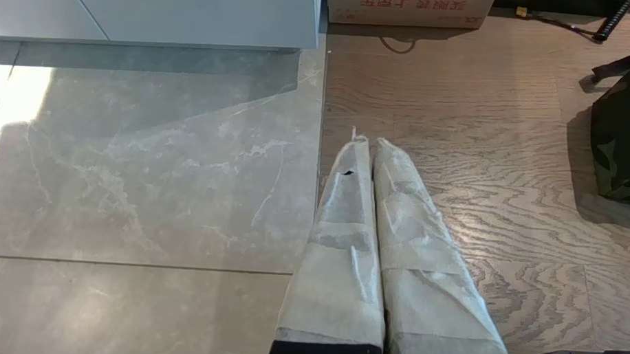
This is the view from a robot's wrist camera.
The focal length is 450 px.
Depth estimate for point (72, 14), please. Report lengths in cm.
About 69.6 cm
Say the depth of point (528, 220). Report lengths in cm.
About 72.1 cm
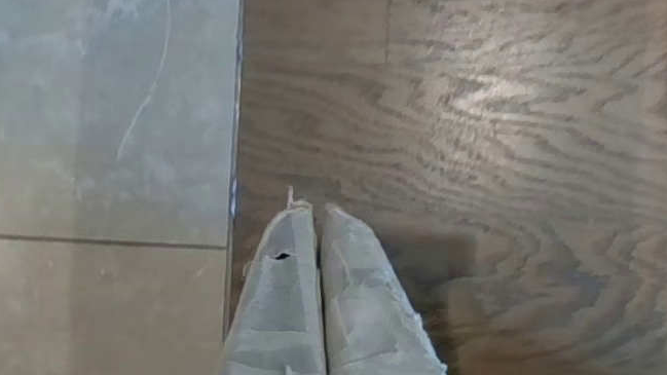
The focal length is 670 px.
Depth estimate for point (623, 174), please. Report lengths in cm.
About 62.3 cm
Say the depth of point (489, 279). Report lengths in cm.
About 60.5 cm
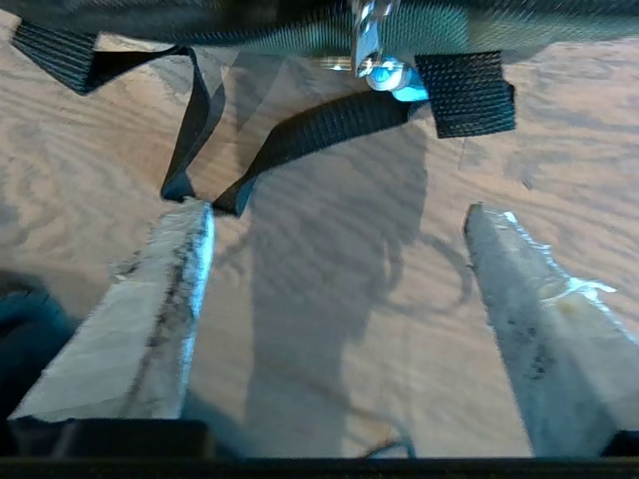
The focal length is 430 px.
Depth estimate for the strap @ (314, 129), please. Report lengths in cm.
About 27.4 cm
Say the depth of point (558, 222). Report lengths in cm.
About 28.4 cm
